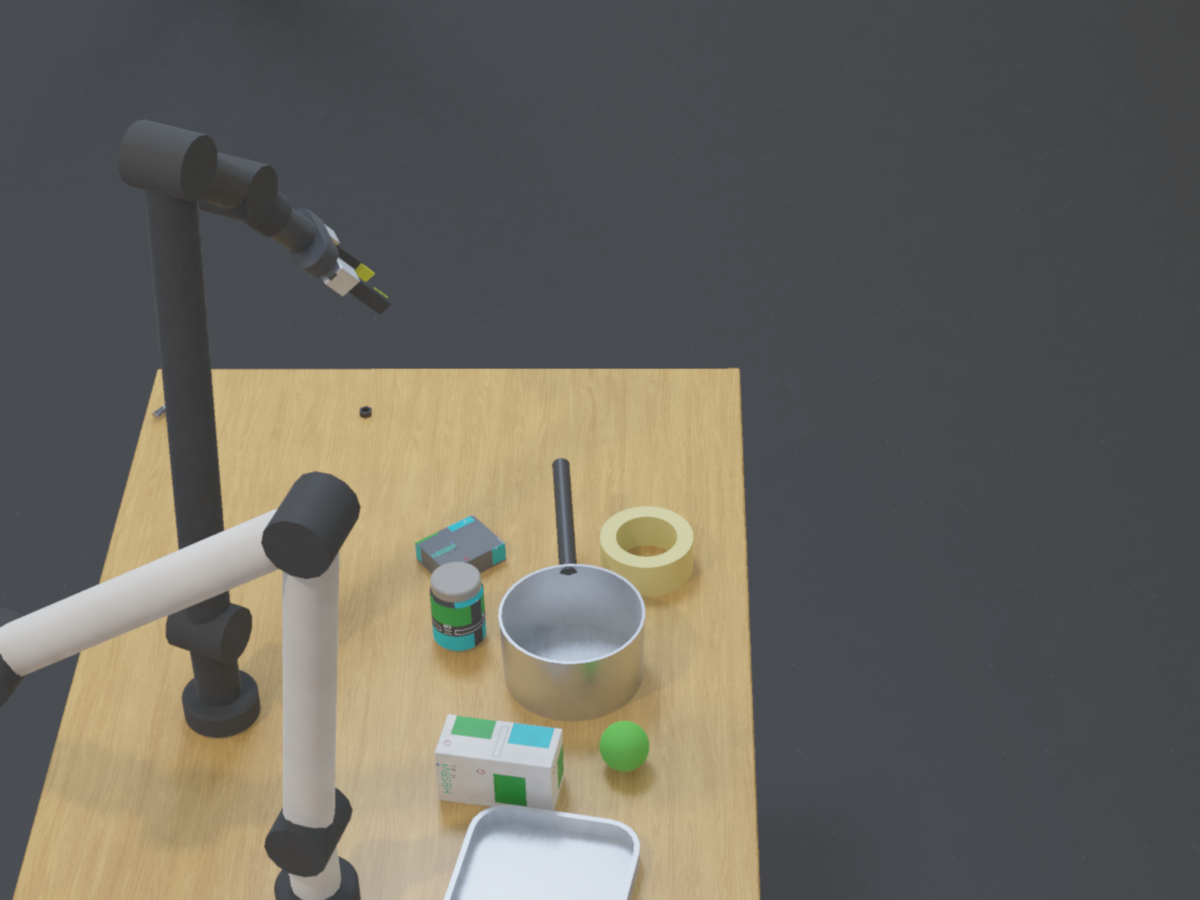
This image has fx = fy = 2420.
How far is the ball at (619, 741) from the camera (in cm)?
276.6
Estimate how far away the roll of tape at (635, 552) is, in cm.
294.6
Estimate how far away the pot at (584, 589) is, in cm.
283.9
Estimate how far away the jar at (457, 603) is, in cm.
294.2
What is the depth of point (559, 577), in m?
2.88
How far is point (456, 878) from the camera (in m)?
2.58
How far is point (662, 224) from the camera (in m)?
4.96
